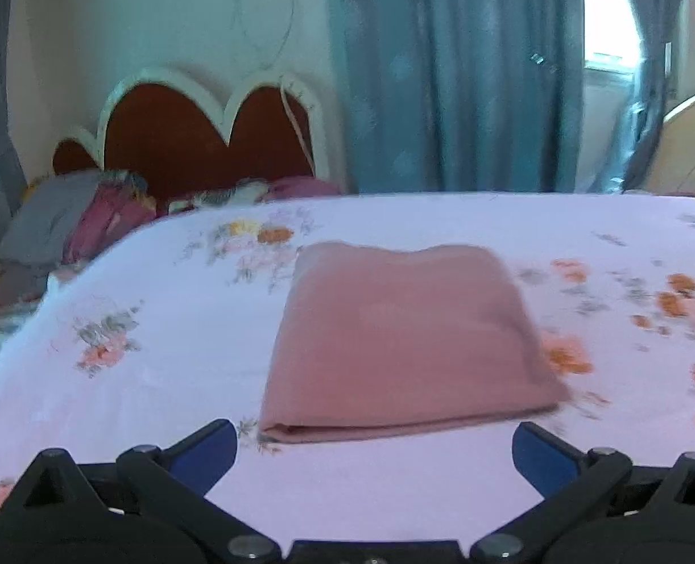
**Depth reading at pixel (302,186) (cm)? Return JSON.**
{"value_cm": 158}

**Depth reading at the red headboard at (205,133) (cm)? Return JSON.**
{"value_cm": 159}

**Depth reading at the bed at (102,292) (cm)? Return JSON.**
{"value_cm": 56}

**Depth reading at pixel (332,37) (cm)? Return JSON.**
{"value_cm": 140}

